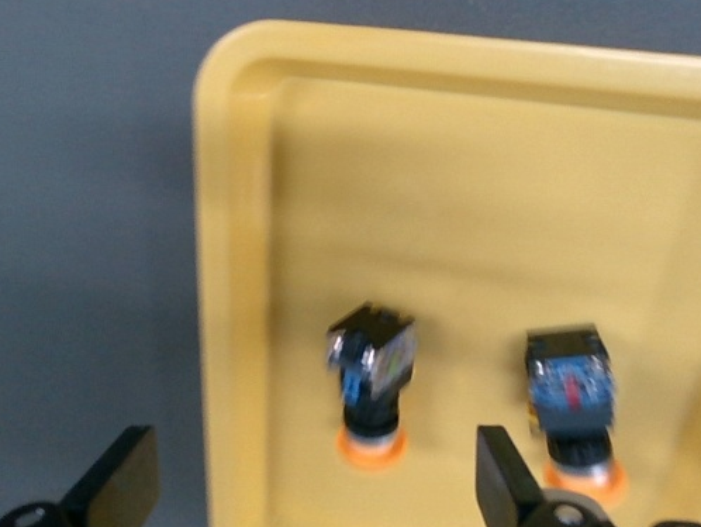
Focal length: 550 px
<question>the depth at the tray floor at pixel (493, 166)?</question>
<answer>24.5 cm.</answer>
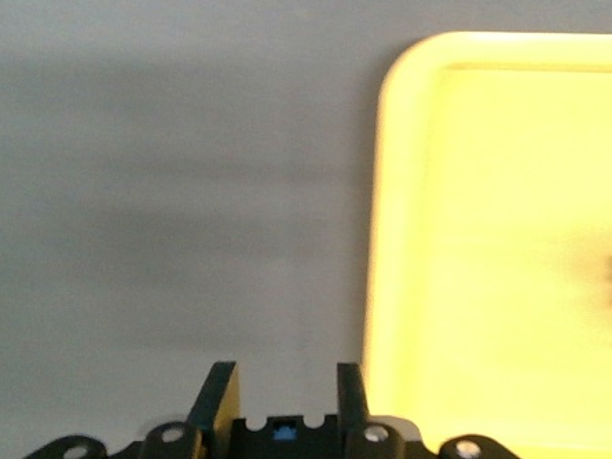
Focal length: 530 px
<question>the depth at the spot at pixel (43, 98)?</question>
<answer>31.4 cm.</answer>
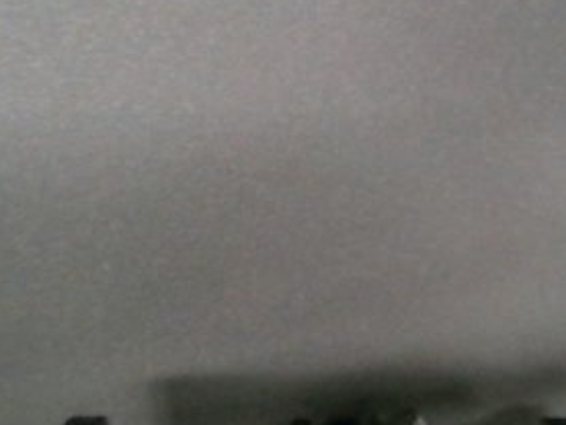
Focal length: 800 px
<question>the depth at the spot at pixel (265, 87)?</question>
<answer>14.0 cm.</answer>
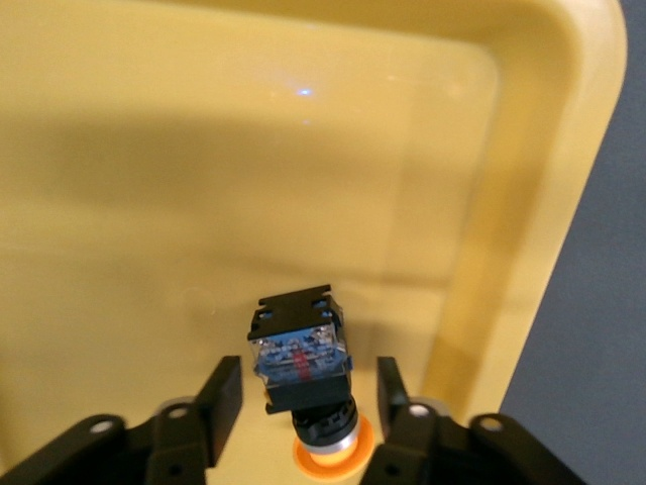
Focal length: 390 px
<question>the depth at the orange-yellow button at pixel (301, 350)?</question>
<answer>14.5 cm.</answer>
